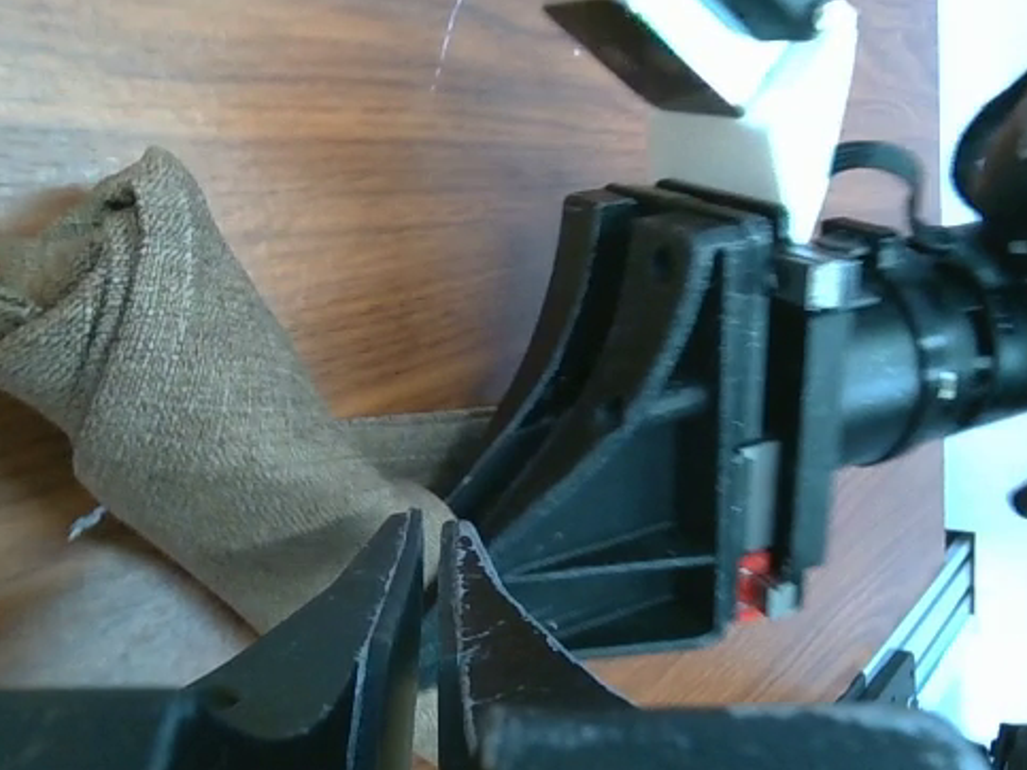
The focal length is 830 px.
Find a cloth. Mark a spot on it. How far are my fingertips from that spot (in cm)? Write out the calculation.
Where the fingertips would meet: at (431, 539), depth ≈ 14.8 cm
Cloth: at (120, 320), depth ≈ 13.1 cm
Forward = object depth − fingertip depth = 13.1 − 14.8 = -1.7 cm
Right of the fingertips ≈ -4.9 cm
Down from the fingertips ≈ -3.8 cm
Distance = √(forward² + right² + down²) = √((-1.7)² + (-4.9)² + (-3.8)²) = 6.4 cm
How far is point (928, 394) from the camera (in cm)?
19.6
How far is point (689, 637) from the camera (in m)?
0.197
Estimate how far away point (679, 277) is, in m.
0.166
